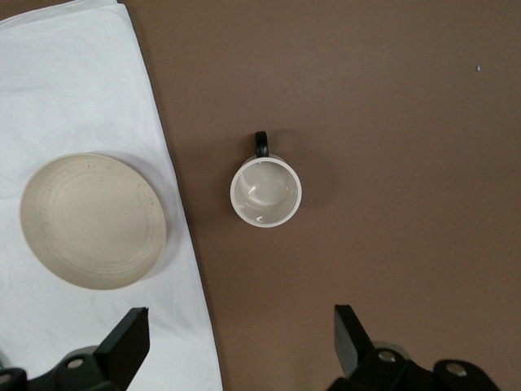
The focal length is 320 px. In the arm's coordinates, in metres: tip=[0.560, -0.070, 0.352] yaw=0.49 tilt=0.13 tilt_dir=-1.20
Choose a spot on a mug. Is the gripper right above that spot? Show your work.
Mug: at (265, 189)
Going straight down, the gripper lands at: (256, 181)
Gap right in the image ≈ 0.014 m
Gap up in the image ≈ -0.013 m
Image right, in the arm's axes = (cos(yaw), sin(yaw)) = (cos(0.49), sin(0.49)) = (0.882, 0.471)
Image up, in the arm's axes = (-sin(yaw), cos(yaw)) = (-0.471, 0.882)
Move = gap right × image right + gap up × image up = 0.014 × (0.882, 0.471) + (-0.013) × (-0.471, 0.882) = (0.018, -0.005) m
Target = tip + move = (0.560, -0.070) + (0.018, -0.005) = (0.578, -0.075) m
Distance to move = √(0.018² + (-0.005)²) = 0.019 m
Lined up (within 0.02 m)? 0.019 < 0.02, so yes
